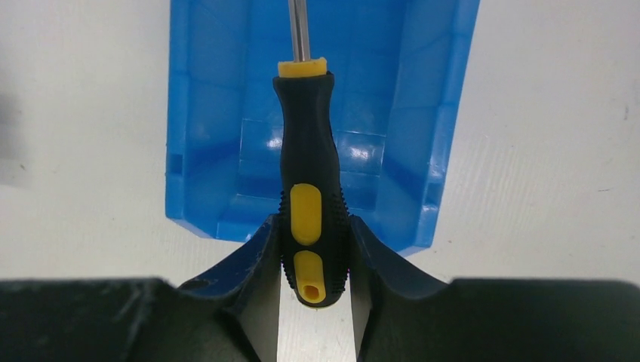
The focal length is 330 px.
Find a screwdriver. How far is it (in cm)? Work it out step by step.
Pixel: (314, 214)
Edge pixels: (281, 155), (336, 151)
Size in the image = sqrt((336 - 281)**2 + (155 - 151)**2) = 55 px
Physical size ~ 2.1 cm
Depth = focal length * physical size / size in the image = 330 * 2.1 / 55 = 12.6 cm
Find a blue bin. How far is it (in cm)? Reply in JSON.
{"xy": [392, 43], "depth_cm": 26.4}
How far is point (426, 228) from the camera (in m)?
0.187
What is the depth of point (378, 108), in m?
0.275
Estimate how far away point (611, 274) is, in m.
0.310
